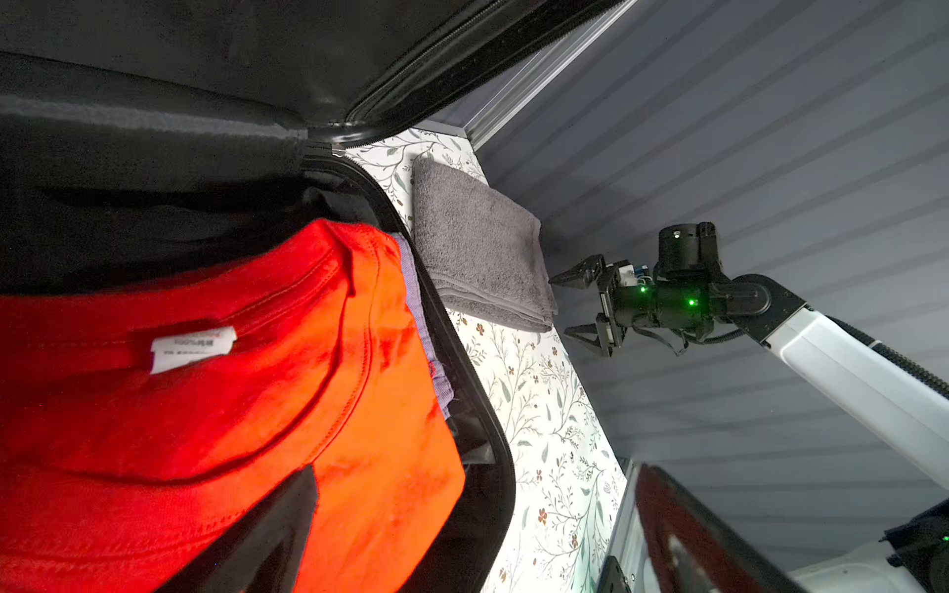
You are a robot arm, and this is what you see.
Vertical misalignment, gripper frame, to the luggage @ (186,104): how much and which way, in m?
Up 0.095 m
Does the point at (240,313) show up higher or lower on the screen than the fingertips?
Higher
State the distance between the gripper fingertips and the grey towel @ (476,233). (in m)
Approximately 0.439 m
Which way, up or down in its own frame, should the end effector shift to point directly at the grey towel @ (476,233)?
Down
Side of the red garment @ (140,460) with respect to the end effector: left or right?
Left
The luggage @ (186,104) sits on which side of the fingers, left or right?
Left
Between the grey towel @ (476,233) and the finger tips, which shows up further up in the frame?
The grey towel @ (476,233)
